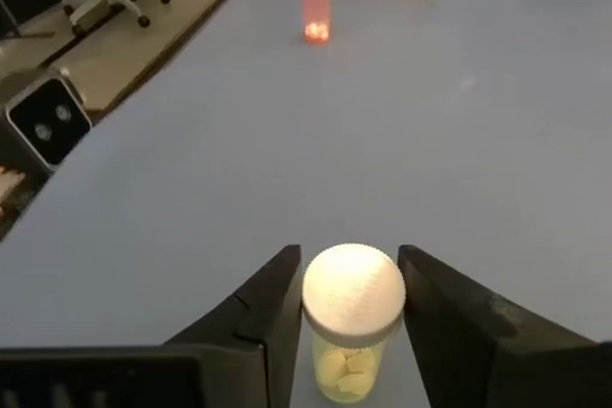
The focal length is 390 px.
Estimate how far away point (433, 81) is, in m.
0.288
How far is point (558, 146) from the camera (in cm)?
23.2
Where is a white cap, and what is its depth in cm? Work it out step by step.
Pixel: (353, 288)
Endpoints: (353, 243), (353, 347)
Apparent span = 347 - 243 = 104 px
Actual span ~ 2.6 cm
Distance = focal length * actual span / apparent span = 390 * 2.6 / 104 = 9.8 cm
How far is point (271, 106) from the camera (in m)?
0.272
